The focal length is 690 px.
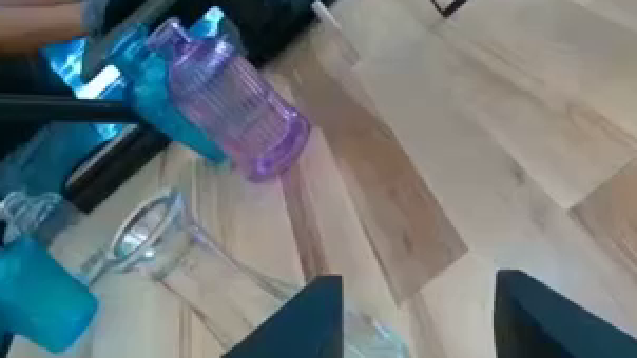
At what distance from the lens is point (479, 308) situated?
0.945 ft

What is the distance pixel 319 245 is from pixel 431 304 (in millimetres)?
112

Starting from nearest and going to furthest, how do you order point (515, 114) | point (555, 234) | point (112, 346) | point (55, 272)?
1. point (555, 234)
2. point (515, 114)
3. point (112, 346)
4. point (55, 272)

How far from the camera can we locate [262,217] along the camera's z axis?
48.2 cm

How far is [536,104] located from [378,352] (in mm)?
157

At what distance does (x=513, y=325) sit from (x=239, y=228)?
1.366 ft

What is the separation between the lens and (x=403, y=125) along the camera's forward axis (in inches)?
17.33

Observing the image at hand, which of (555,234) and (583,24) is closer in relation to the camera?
(555,234)

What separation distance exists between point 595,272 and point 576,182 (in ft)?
0.18

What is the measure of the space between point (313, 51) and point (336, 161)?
8.45 inches

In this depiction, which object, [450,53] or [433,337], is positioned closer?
[433,337]

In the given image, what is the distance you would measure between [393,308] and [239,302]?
0.430 ft

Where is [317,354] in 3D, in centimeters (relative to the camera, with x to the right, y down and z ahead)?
(0.0, 2.0, 7.6)

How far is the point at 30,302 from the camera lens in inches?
20.95

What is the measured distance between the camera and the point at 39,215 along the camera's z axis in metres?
0.58

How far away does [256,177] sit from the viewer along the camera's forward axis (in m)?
0.53

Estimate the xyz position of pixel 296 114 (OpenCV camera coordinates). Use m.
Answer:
(-0.015, -0.049, 0.521)

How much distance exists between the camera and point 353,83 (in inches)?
21.11

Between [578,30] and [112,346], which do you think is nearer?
[578,30]

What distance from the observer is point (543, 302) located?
90 millimetres

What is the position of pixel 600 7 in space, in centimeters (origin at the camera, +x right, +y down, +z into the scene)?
(16.2, -9.8, 38.3)

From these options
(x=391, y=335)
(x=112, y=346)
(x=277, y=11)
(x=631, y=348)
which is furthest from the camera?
(x=277, y=11)

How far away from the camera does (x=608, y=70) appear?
33.8cm
